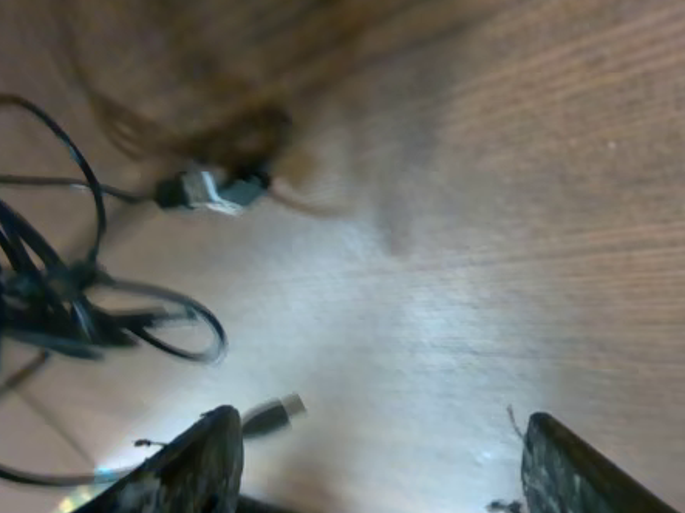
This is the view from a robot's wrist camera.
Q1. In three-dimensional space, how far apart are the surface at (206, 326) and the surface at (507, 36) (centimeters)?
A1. About 24.2 centimeters

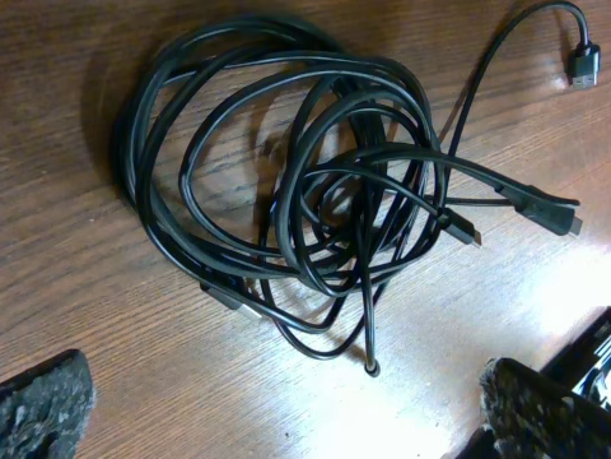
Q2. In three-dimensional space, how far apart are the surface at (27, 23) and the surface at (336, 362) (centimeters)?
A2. About 18.8 centimeters

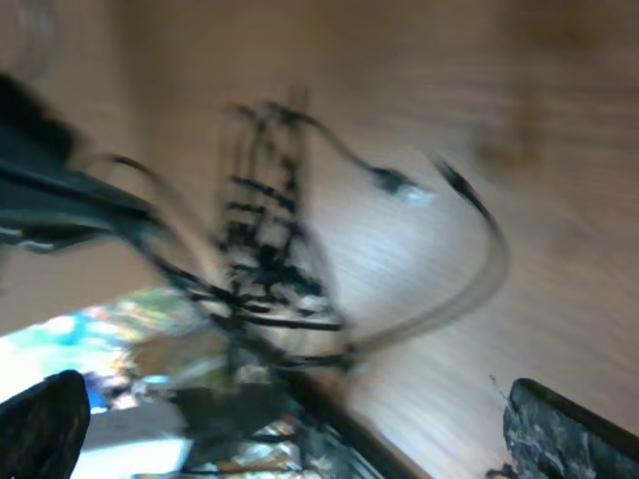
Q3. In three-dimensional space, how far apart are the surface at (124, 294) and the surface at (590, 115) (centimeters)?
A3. About 96.8 centimeters

